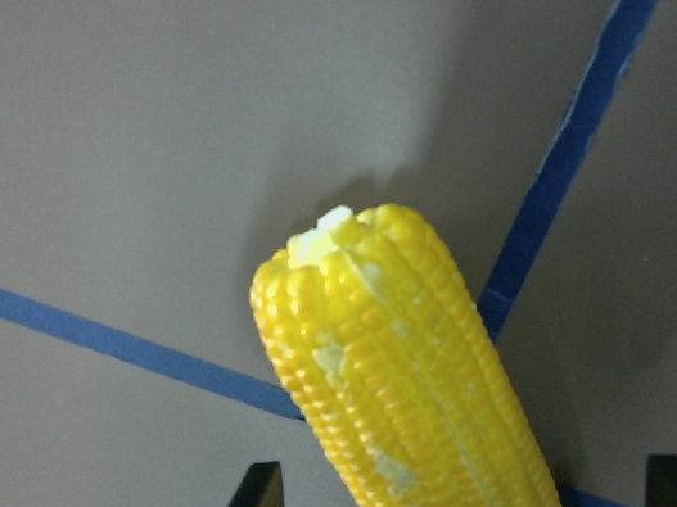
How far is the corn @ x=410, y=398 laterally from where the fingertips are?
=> Left by 1.3 centimeters
